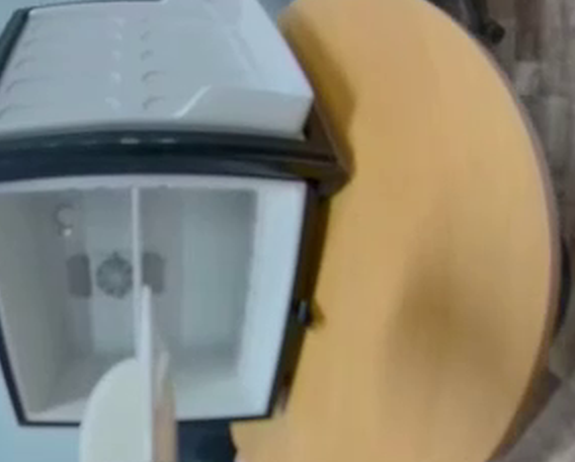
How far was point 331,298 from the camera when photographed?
42.1 cm

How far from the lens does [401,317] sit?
31.2 cm

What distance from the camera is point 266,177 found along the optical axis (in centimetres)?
37.5

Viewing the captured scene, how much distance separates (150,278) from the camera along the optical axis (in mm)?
537

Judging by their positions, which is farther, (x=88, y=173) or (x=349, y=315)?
(x=349, y=315)

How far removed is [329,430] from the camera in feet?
1.224

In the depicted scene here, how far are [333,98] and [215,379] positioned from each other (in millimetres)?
476

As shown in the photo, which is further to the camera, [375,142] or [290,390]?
[290,390]

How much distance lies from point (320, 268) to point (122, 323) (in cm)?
39.6

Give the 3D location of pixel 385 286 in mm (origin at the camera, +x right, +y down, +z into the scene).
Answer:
(104, 54, 339)

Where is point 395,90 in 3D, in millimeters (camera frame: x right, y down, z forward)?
(115, -143, 337)

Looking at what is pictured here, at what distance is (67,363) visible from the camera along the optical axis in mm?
429

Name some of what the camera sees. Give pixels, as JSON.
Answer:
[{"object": "plate", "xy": [118, 418]}]

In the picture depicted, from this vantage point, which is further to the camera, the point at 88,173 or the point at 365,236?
the point at 365,236

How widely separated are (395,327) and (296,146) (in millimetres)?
214

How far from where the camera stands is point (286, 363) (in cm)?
45.8

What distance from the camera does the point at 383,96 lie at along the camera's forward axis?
0.353 m

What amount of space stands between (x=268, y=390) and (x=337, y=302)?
184 mm
